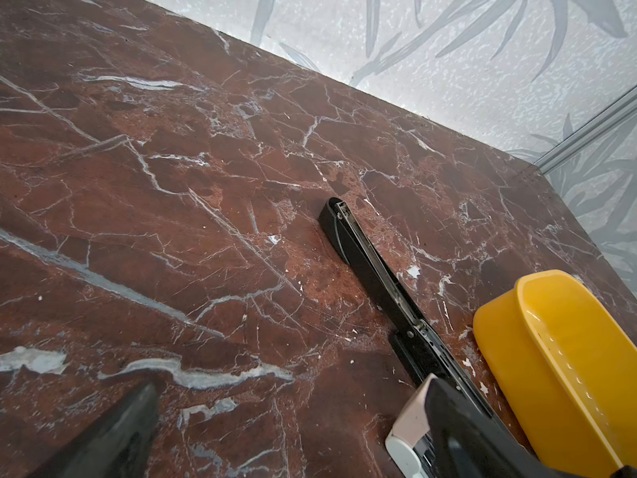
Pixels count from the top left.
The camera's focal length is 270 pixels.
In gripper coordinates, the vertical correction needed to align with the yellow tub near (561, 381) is 11 centimetres down.
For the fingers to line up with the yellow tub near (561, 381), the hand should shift 23 centimetres right.
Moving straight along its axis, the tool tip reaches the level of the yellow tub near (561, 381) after 9 centimetres.
